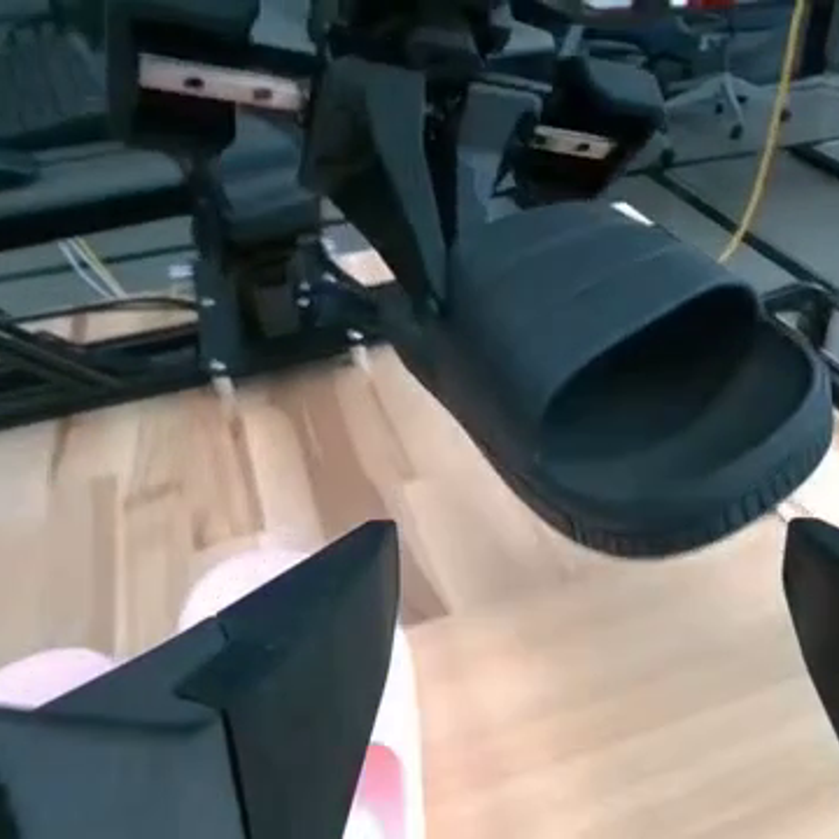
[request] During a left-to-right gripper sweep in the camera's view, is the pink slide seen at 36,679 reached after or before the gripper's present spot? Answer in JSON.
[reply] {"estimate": "before"}
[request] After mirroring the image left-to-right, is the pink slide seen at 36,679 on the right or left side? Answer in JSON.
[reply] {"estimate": "right"}
